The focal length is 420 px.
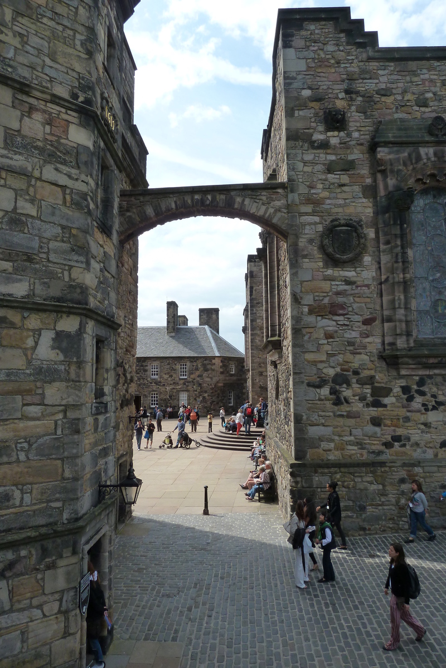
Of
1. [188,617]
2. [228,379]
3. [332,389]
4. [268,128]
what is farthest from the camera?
[228,379]

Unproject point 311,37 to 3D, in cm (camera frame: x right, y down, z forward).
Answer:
(204, -687, 973)

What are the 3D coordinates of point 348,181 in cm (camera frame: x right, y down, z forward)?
(283, -346, 954)

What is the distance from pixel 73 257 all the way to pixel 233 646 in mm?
5366

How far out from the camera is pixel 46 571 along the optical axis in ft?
15.2

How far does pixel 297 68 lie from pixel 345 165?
8.21 ft

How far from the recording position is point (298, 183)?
946 cm

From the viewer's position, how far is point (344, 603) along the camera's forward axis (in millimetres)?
6359

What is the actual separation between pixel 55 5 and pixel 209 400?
32318 mm

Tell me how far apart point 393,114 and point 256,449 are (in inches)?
483

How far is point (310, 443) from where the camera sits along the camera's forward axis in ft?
29.3

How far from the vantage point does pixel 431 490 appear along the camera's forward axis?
349 inches

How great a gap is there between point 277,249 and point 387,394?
5464 mm

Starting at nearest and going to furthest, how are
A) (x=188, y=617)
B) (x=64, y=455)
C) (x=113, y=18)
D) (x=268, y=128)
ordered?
(x=64, y=455) < (x=188, y=617) < (x=113, y=18) < (x=268, y=128)

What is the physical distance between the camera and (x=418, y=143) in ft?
31.0

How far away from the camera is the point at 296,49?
9.71m

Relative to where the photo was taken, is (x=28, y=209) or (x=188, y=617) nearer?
(x=28, y=209)

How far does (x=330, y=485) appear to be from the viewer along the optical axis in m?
8.09

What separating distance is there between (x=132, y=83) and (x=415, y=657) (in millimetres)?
13015

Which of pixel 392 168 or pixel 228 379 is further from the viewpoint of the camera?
pixel 228 379

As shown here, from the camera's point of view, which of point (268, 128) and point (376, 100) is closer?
point (376, 100)

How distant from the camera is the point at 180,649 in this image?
534cm

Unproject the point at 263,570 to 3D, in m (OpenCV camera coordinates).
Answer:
(0.73, 4.23, 7.51)
